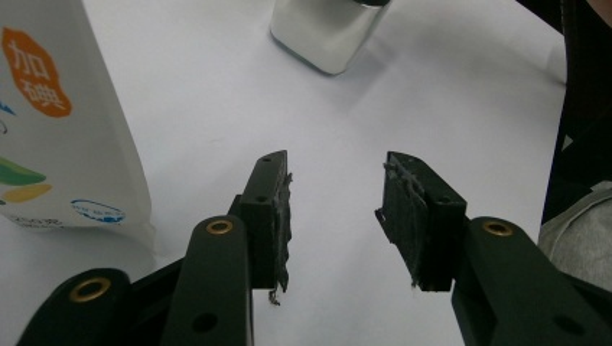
The camera is separated from the spot at pixel 101,78 by 61 millimetres.
The camera is separated from the container located at 328,33 by 223 millimetres.
The camera is separated from the spot at pixel 107,209 by 116 millimetres.
The camera is separated from the spot at pixel 31,203 by 112 millimetres.
The camera is separated from the pouch located at 58,123 by 71 millimetres.
The camera is separated from the spot at pixel 426,51 by 314 millimetres.
